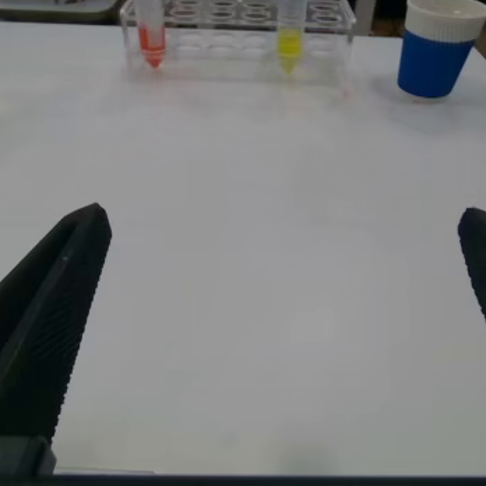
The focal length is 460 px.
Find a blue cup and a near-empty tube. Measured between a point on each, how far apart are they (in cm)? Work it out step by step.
Blue cup: pixel (444, 17), depth ~ 41.6 cm
Near-empty tube: pixel (152, 39), depth ~ 48.3 cm
Gap across the image ~ 28.4 cm
Depth gap = 48.3 - 41.6 = 6.7 cm
Distance = sqrt(gap across the image**2 + depth gap**2) = sqrt(28.4**2 + 6.7**2) = 29.2 cm
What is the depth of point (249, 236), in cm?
32.9
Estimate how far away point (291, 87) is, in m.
0.504
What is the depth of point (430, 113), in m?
0.470
